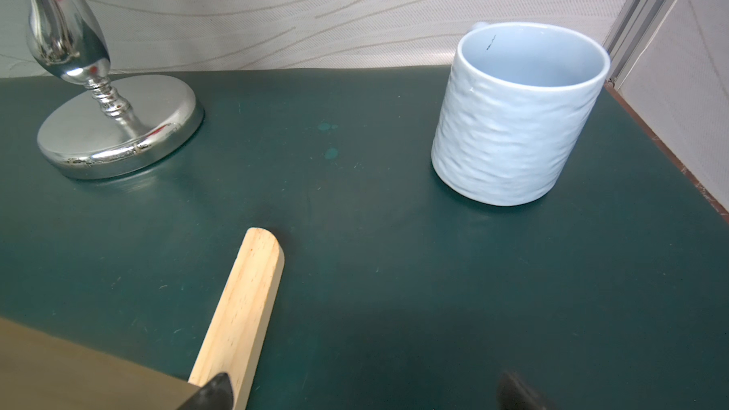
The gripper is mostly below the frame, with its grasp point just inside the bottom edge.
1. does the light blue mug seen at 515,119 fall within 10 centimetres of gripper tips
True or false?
false
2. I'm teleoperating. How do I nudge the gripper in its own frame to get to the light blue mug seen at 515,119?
right 9.6 centimetres, up 7.1 centimetres, forward 12.6 centimetres
